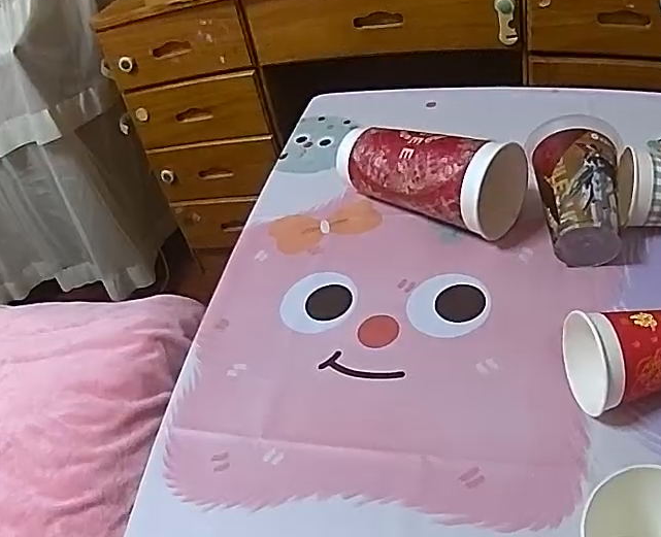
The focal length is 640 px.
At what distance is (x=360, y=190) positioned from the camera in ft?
2.177

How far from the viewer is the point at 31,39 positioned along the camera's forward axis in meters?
1.327

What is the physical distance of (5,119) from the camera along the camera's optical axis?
4.647 feet

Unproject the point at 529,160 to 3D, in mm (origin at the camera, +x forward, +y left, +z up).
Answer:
(617, -195, 114)

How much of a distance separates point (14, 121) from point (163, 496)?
4.188ft

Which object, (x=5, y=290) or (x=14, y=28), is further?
(x=5, y=290)

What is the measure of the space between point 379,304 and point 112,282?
1.328m

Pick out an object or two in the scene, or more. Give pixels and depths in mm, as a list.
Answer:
- wooden desk (412, 0): 1151 mm
- small red cup (631, 358): 387 mm
- picture-print cup (580, 191): 516 mm
- large red cup (433, 177): 570 mm

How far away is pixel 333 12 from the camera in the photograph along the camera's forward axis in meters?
1.210

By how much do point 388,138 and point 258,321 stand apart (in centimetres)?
21.5

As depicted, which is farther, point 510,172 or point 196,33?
point 196,33

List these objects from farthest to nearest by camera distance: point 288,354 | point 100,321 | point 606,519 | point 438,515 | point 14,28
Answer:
point 14,28 > point 100,321 > point 288,354 > point 438,515 > point 606,519

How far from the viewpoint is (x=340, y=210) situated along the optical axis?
67.5cm

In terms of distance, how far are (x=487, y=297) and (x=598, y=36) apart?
2.668ft

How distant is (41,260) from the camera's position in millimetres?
1758

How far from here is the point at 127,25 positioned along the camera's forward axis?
132.3cm

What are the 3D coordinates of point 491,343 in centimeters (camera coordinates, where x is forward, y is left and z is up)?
(50.0, -13.0, -6.0)

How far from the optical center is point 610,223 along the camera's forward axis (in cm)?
50.1
